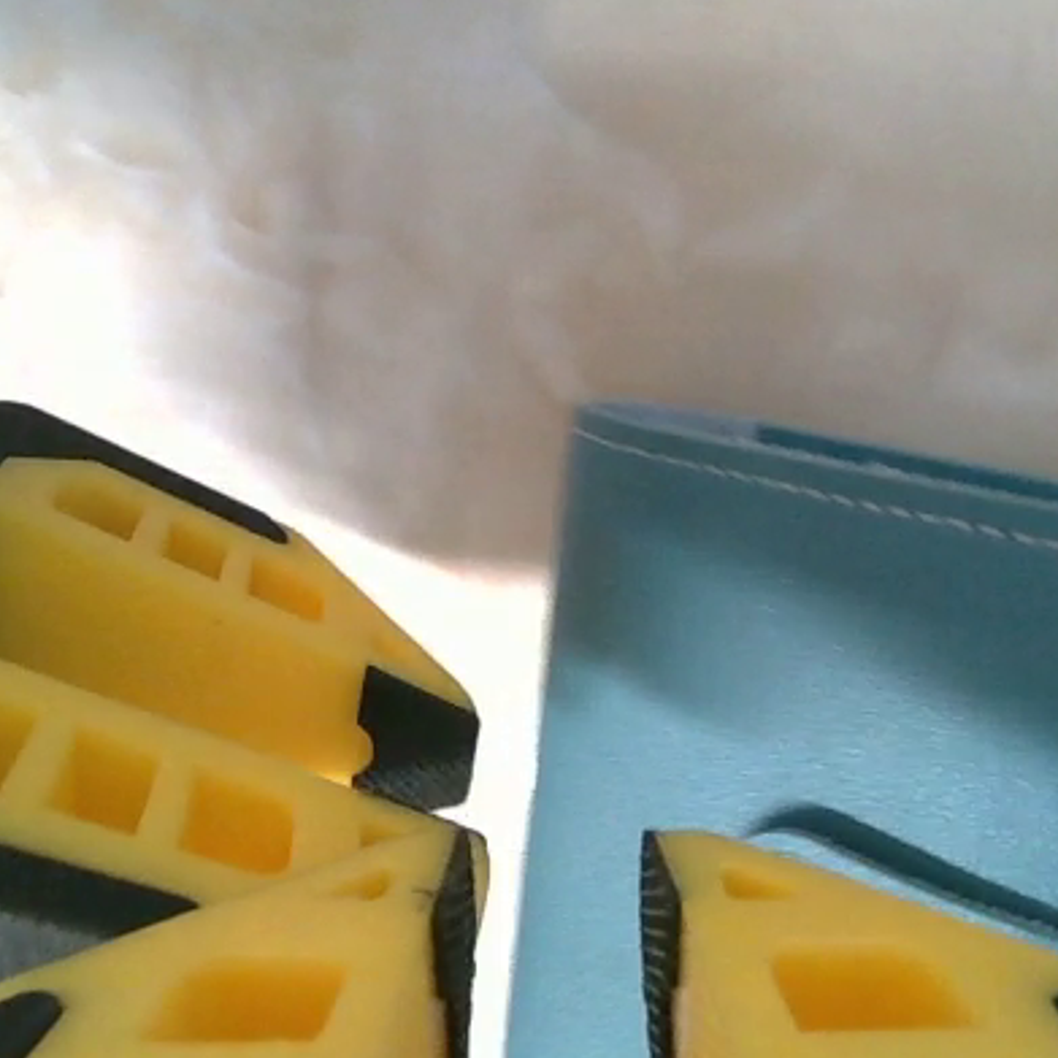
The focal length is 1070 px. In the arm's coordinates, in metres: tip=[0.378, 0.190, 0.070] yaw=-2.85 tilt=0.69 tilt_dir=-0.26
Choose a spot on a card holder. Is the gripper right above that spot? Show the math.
Card holder: pixel (945, 683)
Where the gripper would land: (736, 758)
Gap right in the image ≈ 0.023 m
Gap up in the image ≈ 0.014 m
Image right, in the arm's axes = (cos(yaw), sin(yaw)) = (cos(-2.85), sin(-2.85)) = (-0.958, -0.287)
Image up, in the arm's axes = (-sin(yaw), cos(yaw)) = (0.287, -0.958)
Move = gap right · image right + gap up · image up = 0.023 · (-0.958, -0.287) + 0.014 · (0.287, -0.958) = (-0.018, -0.020) m
Target = tip + move = (0.378, 0.190) + (-0.018, -0.020) = (0.360, 0.170) m
Distance to move = √((-0.018)² + (-0.020)²) = 0.027 m
Lined up (within 0.02 m)? 0.027 ≥ 0.02, so no
